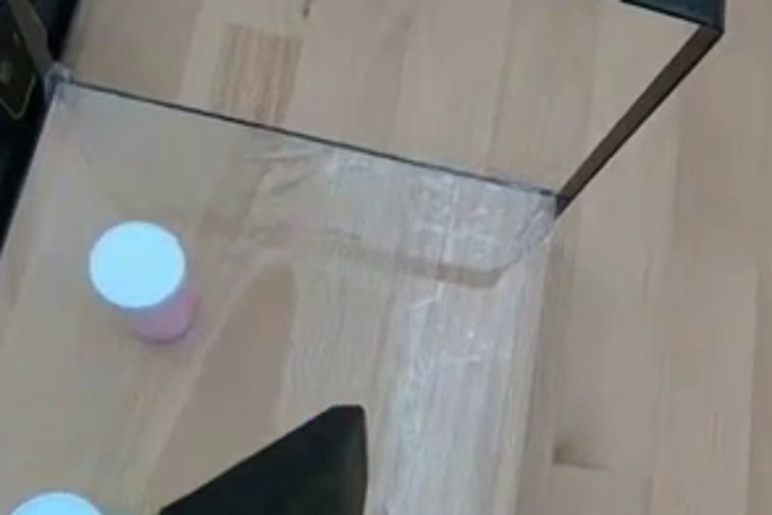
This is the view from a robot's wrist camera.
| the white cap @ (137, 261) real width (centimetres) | 2.6 |
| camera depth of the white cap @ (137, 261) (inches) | 9.7 |
